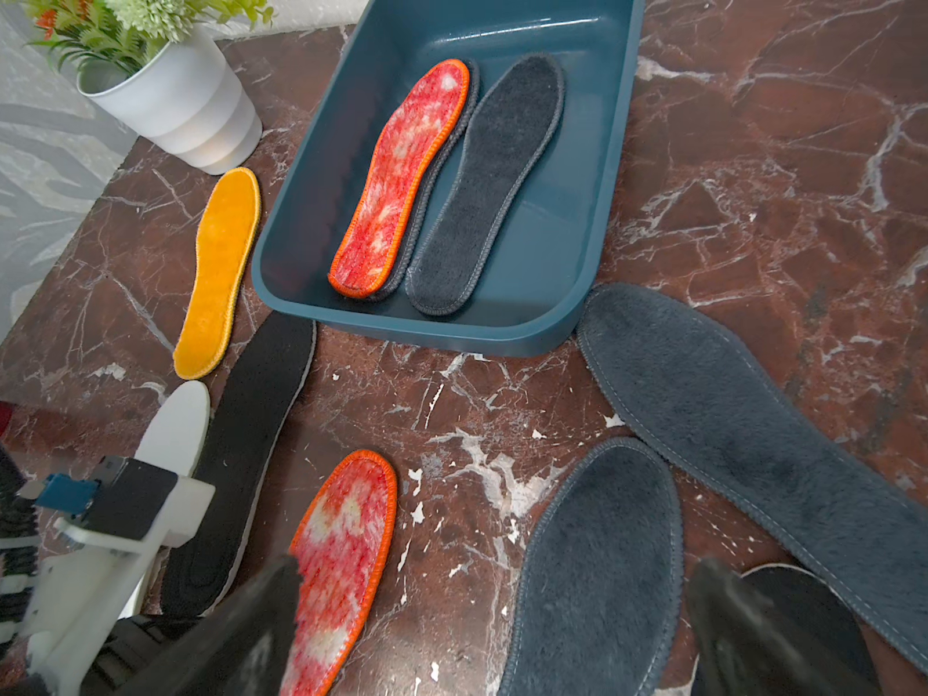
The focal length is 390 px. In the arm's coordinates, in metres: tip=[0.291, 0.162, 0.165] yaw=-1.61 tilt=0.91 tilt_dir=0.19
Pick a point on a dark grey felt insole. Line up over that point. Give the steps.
Dark grey felt insole: pixel (601, 572)
Going straight down, the gripper lands at: (564, 553)
Offset right in the image ≈ 0.019 m
Offset up in the image ≈ -0.008 m
Image right, in the arm's axes = (cos(yaw), sin(yaw)) = (cos(-1.61), sin(-1.61)) = (-0.039, -0.999)
Image up, in the arm's axes = (-sin(yaw), cos(yaw)) = (0.999, -0.039)
Move = offset right × image right + offset up × image up = 0.019 × (-0.039, -0.999) + (-0.008) × (0.999, -0.039) = (-0.009, -0.019) m
New position = tip + move = (0.291, 0.162) + (-0.009, -0.019) = (0.282, 0.143) m
Distance to move = √((-0.009)² + (-0.019)²) = 0.021 m
Lined up to begin with (within 0.02 m)? 0.021 ≥ 0.02, so no
